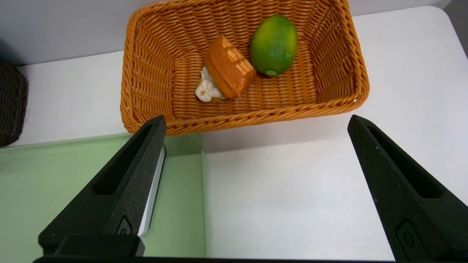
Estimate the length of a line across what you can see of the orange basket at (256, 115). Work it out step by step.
Real span ≈ 29.5 cm
Edge pixels: (122, 73), (360, 47)
Span in the image = √((360 − 122)² + (73 − 47)²) = 239 px
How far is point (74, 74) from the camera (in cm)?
42.5
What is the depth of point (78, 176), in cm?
36.4
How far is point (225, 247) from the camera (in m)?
0.311
